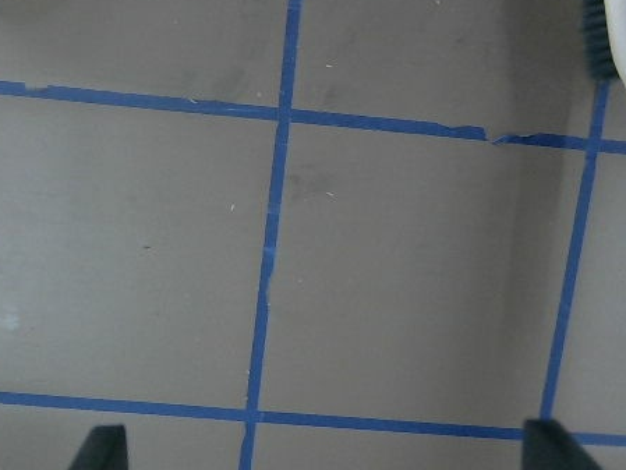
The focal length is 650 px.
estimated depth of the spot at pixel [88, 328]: 19 inches
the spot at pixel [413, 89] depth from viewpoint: 19 inches
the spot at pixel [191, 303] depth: 20 inches
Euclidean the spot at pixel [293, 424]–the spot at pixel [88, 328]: 7 inches
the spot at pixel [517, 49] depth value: 19 inches
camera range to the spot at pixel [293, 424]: 21 inches
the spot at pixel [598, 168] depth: 20 inches
